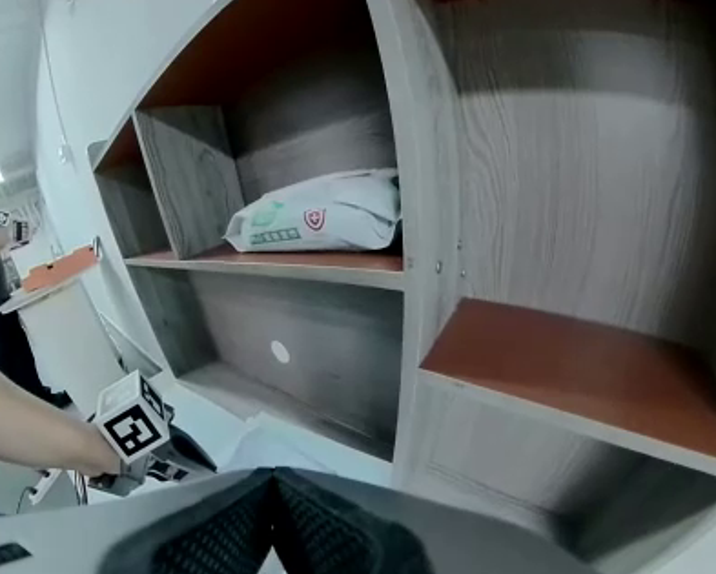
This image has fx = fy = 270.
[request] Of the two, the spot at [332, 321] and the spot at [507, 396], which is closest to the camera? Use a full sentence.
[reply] Measured from the camera, the closer of the spot at [332, 321] and the spot at [507, 396] is the spot at [507, 396].
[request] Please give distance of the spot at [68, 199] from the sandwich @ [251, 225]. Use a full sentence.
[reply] I don't see any sandwich in this image.
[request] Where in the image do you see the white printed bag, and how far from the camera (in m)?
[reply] [323, 210], 0.208 m
